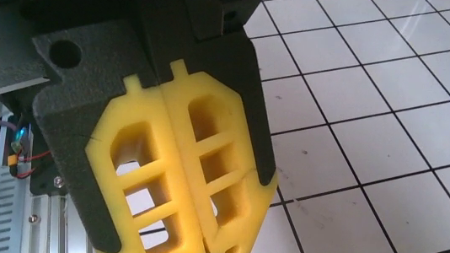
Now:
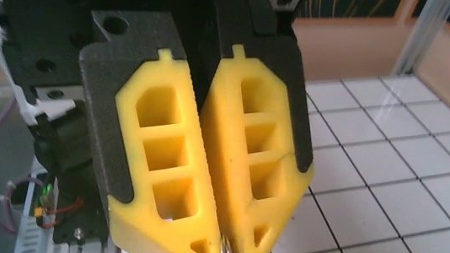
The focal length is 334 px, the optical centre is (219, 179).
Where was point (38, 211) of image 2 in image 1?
[11, 159]
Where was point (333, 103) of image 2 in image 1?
[351, 15]
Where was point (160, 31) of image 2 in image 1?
moved
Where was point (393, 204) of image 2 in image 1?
[423, 132]
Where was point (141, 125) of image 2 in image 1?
moved
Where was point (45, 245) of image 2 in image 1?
[23, 197]
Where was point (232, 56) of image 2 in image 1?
moved
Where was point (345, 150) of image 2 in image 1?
[367, 71]
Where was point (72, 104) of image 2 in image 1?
hidden
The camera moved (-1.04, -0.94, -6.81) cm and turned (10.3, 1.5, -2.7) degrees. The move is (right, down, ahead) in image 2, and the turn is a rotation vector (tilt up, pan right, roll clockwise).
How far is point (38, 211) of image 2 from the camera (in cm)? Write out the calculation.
Same point in image 1: (11, 159)
Lens distortion: small
Without the rotation = (11, 159) rotated by (-10.3, -1.5, 2.7) degrees = (-2, 209)
Parallax in x = -2 - 38 = -40 px
Pixels from centre = -2 - 219 = -221 px
Depth = (focal length * move right - pixels from centre * move ahead) / parallax = (334 * (-1.04) - (-221) * (-6.81)) / (-40) = (-347.36 - 1505.01) / (-40) = -1852.37 / (-40) = 46.3 cm
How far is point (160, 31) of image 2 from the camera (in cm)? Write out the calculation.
Same point in image 1: it moved, so can't triangulate
Depth: about 8.6 cm
